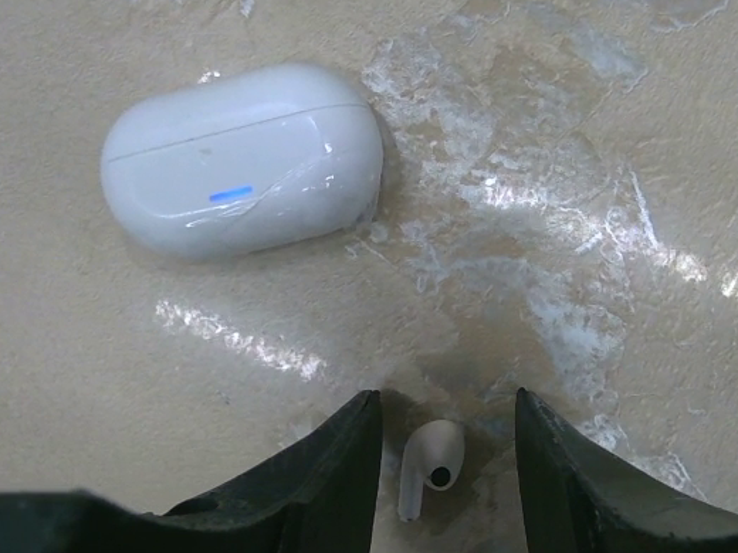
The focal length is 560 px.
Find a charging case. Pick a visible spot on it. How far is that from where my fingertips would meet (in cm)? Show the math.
Where the fingertips would meet: at (447, 403), depth ~ 14.9 cm
Charging case: at (263, 158), depth ~ 12.2 cm
Forward = object depth - fingertip depth = 12.2 - 14.9 = -2.7 cm
Right of the fingertips ~ -4.0 cm
Down from the fingertips ~ -5.7 cm
Straight-line distance = sqrt(forward**2 + right**2 + down**2) = sqrt((-2.7)**2 + (-4.0)**2 + (-5.7)**2) = 7.5 cm
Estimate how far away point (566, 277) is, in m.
0.15
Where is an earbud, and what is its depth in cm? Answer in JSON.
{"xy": [433, 451], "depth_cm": 14.6}
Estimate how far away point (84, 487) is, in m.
0.16
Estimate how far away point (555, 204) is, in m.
0.14
